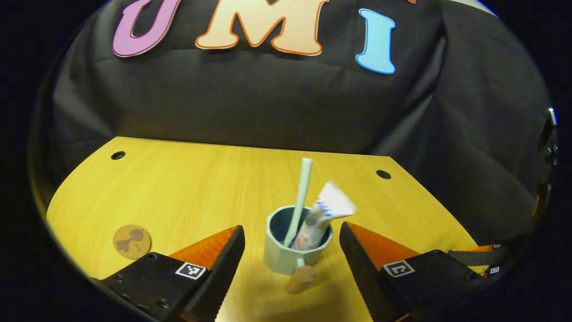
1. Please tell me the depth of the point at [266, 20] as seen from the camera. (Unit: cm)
About 33.0 cm
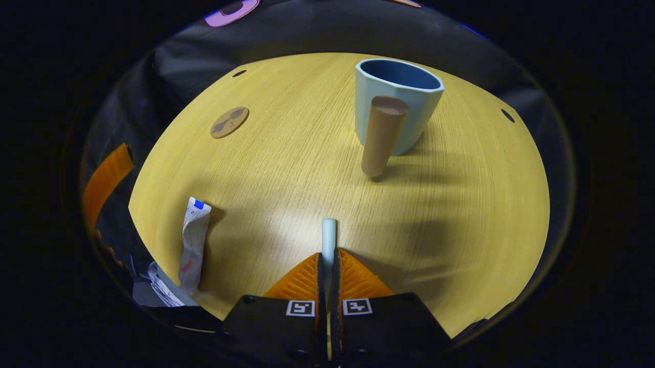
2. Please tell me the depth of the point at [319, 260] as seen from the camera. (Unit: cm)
About 12.4 cm
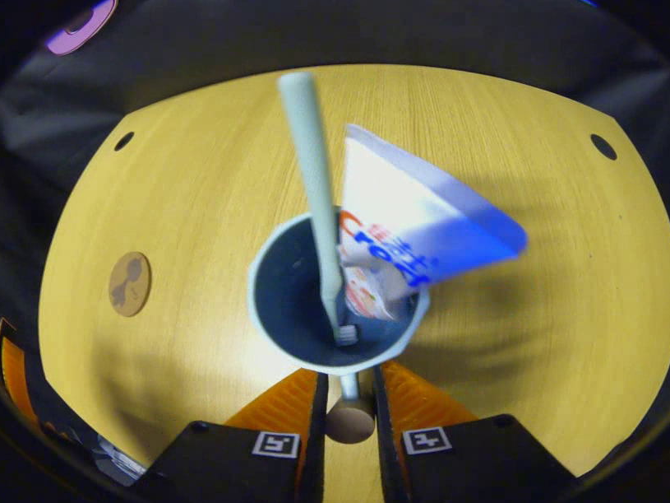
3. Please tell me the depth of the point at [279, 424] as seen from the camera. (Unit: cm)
About 8.0 cm
